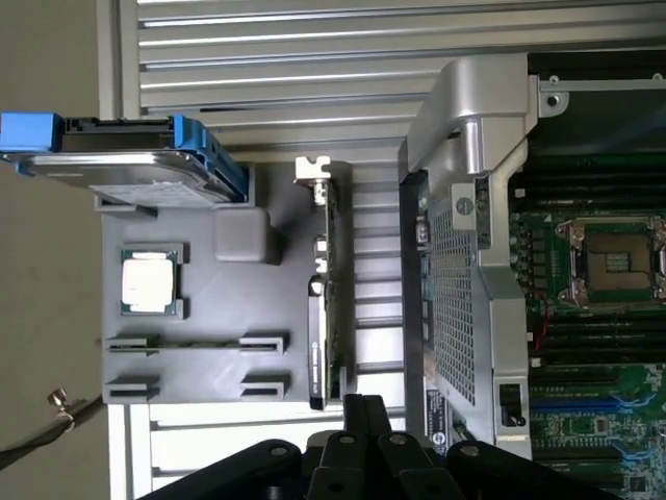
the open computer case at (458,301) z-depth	24 cm.
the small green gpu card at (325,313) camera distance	28 cm.
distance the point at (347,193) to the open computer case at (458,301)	15 cm.
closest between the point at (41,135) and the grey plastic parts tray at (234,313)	The point at (41,135).
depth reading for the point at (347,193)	36 cm.
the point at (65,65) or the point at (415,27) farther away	The point at (65,65).
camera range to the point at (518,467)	9 cm.
